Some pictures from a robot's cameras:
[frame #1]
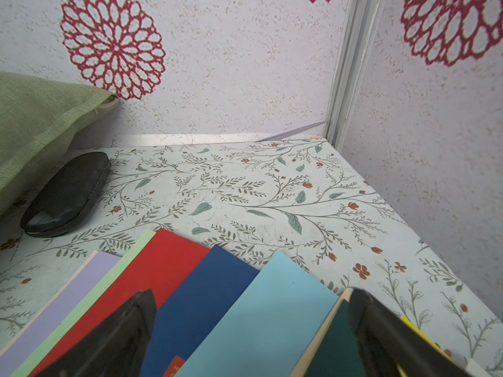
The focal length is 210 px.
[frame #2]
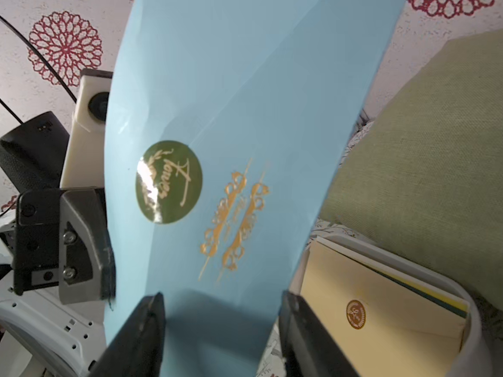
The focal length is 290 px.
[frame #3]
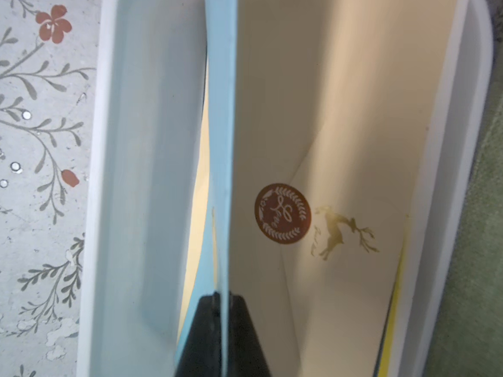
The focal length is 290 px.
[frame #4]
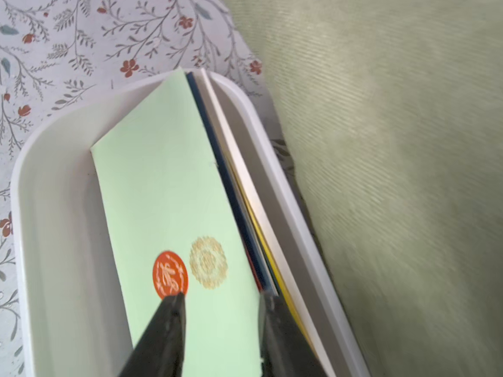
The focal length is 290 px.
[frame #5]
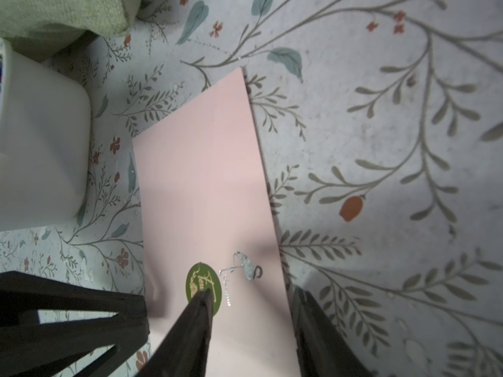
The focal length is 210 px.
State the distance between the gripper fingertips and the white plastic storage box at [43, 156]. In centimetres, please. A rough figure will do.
20 centimetres.
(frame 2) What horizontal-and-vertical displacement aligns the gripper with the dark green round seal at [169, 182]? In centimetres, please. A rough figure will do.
2 centimetres to the left and 3 centimetres up.
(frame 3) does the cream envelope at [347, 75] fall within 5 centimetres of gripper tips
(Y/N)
N.
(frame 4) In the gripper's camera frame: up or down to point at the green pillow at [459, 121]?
Up.
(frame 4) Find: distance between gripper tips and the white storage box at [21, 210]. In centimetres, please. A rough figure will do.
15 centimetres.
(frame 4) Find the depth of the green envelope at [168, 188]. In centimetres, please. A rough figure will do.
18 centimetres.
